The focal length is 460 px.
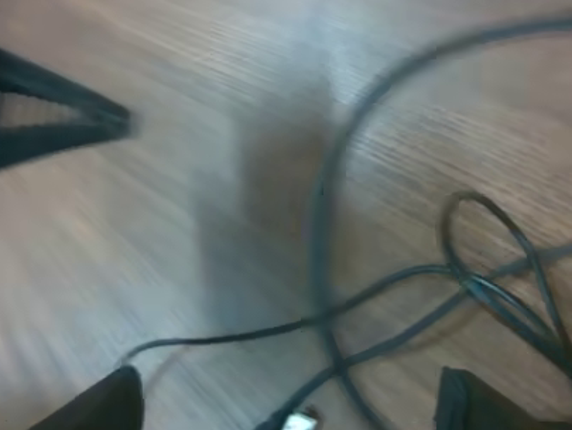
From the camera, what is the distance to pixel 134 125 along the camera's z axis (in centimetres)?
33.4

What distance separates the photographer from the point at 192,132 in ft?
0.998

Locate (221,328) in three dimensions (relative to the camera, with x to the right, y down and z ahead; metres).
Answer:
(-0.037, 0.065, 0.263)

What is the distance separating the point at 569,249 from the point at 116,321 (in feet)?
0.872

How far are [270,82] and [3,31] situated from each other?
1.117 feet

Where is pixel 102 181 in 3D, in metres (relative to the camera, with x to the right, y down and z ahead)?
(-0.135, -0.024, 0.340)

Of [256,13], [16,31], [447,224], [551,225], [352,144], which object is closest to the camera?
[551,225]

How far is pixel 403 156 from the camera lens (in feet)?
0.753

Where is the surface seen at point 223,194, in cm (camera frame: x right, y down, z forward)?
(-3.8, -1.2, 28.1)

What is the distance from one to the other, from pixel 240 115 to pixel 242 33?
0.190ft

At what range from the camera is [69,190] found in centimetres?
35.7

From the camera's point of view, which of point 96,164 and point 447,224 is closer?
point 447,224

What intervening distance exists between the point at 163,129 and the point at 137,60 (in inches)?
2.74

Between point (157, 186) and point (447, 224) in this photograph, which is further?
point (157, 186)

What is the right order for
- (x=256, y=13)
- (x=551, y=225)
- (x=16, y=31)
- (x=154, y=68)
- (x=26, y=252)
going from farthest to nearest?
(x=16, y=31), (x=26, y=252), (x=154, y=68), (x=256, y=13), (x=551, y=225)

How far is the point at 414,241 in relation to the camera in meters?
0.219

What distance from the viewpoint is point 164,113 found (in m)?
0.321

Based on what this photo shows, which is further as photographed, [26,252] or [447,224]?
[26,252]

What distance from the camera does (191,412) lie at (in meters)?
0.262

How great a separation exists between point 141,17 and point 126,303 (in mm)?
216

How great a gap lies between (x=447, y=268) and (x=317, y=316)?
70mm

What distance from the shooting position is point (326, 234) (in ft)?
0.794

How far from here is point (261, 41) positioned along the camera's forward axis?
11.43 inches
